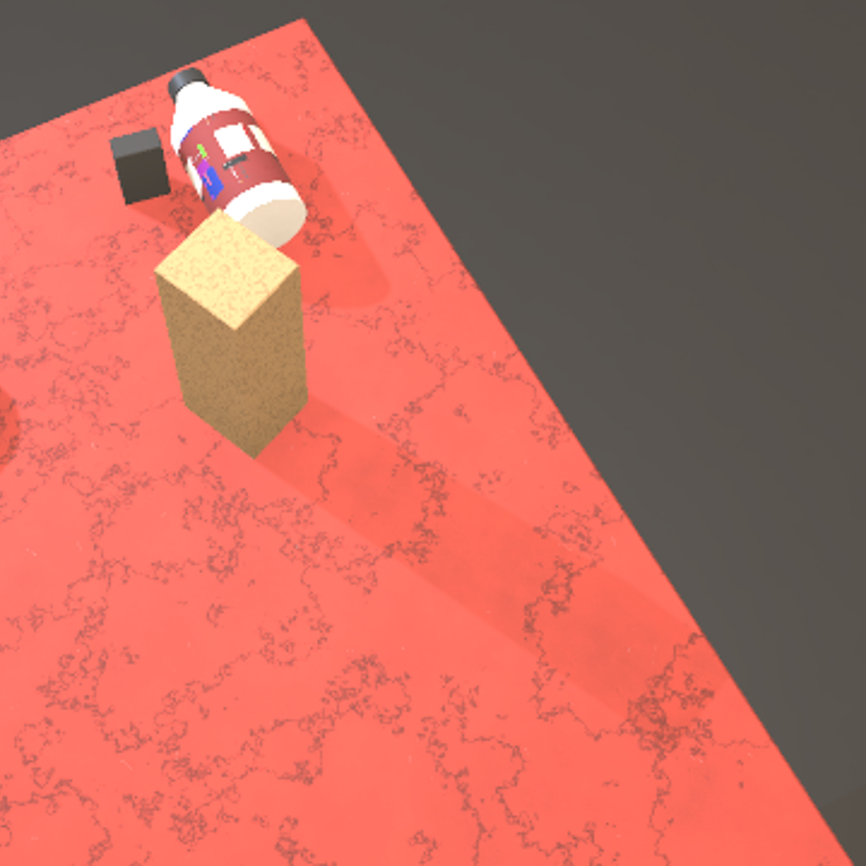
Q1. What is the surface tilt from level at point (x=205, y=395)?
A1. roughly 90 deg

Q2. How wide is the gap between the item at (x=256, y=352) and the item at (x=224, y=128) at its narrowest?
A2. roughly 0.069 m

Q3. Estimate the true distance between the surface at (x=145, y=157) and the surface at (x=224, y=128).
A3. roughly 0.060 m

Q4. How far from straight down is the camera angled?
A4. roughly 26 deg

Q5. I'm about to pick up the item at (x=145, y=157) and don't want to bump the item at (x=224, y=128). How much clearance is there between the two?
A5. roughly 0.010 m

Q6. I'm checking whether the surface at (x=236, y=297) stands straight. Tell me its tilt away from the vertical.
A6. roughly 90 deg

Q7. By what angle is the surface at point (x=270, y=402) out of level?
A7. roughly 90 deg

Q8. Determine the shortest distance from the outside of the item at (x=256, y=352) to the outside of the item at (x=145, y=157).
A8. roughly 0.144 m

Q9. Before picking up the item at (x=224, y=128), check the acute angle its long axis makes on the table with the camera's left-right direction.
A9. roughly 62 deg

